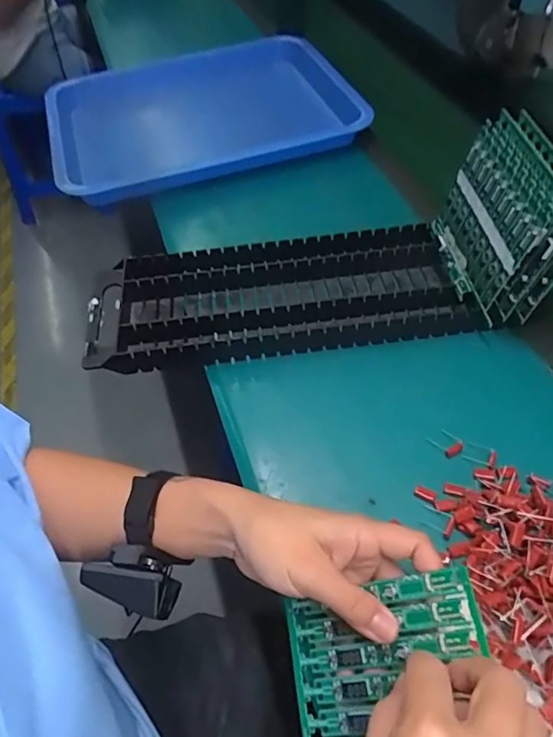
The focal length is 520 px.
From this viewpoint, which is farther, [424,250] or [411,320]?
[424,250]

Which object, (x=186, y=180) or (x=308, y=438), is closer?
(x=308, y=438)

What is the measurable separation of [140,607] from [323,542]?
0.14m

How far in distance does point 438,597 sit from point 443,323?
263 mm

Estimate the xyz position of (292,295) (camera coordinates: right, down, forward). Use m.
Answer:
(0.018, -0.079, 0.563)

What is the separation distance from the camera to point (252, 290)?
1.836 ft

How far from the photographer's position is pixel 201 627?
1.822 feet

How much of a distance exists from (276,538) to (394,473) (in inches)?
5.53

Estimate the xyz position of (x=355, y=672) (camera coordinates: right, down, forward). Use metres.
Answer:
(0.048, 0.186, 0.319)

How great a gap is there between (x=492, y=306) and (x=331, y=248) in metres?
0.17

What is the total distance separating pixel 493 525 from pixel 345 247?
0.31 m

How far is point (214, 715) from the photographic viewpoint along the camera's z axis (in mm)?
493

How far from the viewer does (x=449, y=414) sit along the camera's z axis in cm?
45.6

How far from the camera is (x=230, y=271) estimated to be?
1.791 ft

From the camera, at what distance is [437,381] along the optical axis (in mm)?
481

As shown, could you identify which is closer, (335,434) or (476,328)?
(335,434)

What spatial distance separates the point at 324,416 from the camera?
18.52 inches

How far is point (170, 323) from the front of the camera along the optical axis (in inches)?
19.88

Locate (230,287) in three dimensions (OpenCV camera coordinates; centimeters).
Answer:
(-4.9, -8.6, 55.3)

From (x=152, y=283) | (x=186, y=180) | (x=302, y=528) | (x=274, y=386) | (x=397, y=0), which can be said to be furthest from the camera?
(x=397, y=0)

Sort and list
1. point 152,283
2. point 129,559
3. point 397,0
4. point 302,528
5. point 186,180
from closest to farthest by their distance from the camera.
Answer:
point 302,528, point 129,559, point 152,283, point 186,180, point 397,0

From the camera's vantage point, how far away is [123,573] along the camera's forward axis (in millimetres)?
366

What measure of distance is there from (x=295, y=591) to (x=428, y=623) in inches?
3.22
